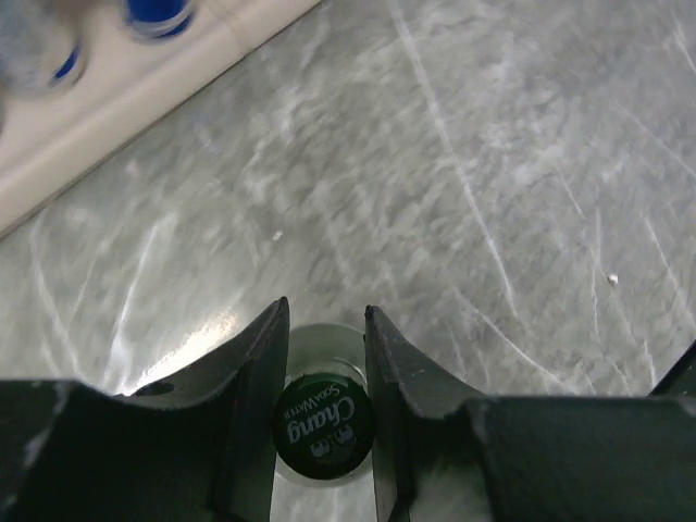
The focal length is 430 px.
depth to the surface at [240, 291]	0.279 m
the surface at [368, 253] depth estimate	0.293 m
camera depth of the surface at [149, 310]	0.270 m
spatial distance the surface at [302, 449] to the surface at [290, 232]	0.200 m
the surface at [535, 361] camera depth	0.293 m
